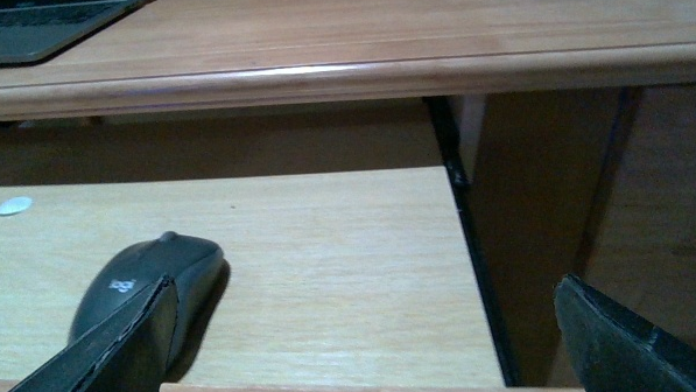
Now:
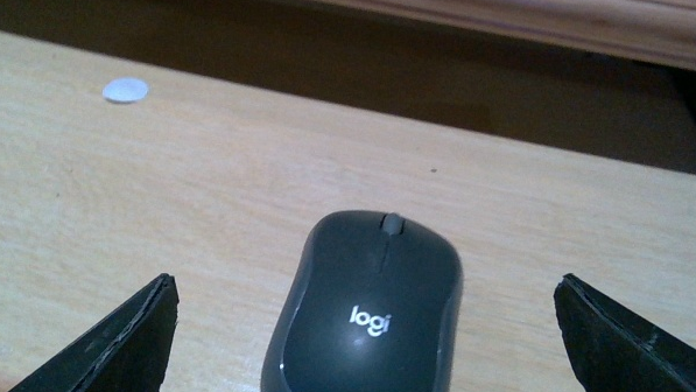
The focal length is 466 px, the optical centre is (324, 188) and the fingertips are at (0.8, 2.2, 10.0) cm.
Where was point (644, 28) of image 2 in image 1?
[327, 81]
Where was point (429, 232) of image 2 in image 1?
[200, 239]
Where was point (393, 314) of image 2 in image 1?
[138, 278]
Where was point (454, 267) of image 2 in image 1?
[209, 252]
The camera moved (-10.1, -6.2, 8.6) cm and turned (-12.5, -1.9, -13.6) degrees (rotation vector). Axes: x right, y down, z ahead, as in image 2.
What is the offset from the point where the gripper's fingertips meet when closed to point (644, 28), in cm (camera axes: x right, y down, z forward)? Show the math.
Match in image 1: (327, 81)
Lens distortion: small
Corrected for the turn = (327, 81) rotated by (12.5, 1.9, 13.6) degrees = (383, -27)
Shift in x = 383 - 644 = -261 px
Pixels from centre = 383 - 324 = 59 px
Depth = (focal length * move right - pixels from centre * move ahead) / shift = (466 * (-10.1) - 59 * 8.6) / (-261) = (-4706.6 - 507.4) / (-261) = -5214 / (-261) = 20.0 cm
Right of the camera: about 13.9 cm
Down from the camera: about -7.0 cm
From the fingertips = (right, down, depth) - fingertips = (13.9, -7.0, 20.0) - (0.8, 2.2, 10.0) = (13.1, -9.2, 10.0) cm
Would the fingertips close on that exact spot? no
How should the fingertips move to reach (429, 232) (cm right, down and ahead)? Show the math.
Match in image 1: (200, 239)
Lens distortion: small
Corrected for the turn = (200, 239) rotated by (12.5, 1.9, 13.6) degrees = (219, 109)
Shift in x = 219 - 429 = -210 px
Pixels from centre = 219 - 324 = -105 px
Depth = (focal length * move right - pixels from centre * move ahead) / shift = (466 * (-10.1) - (-105) * 8.6) / (-210) = (-4706.6 - (-903)) / (-210) = -3803.6 / (-210) = 18.1 cm
Right of the camera = (x - centre x) * depth / focal length = (429 - 324) * 18.1 / 466 = 4.1 cm
Down from the camera = (y - centre y) * depth / focal length = (232 - 188) * 18.1 / 466 = 1.7 cm
From the fingertips = (right, down, depth) - fingertips = (4.1, 1.7, 18.1) - (0.8, 2.2, 10.0) = (3.3, -0.5, 8.1) cm
Would the fingertips close on that exact spot? no
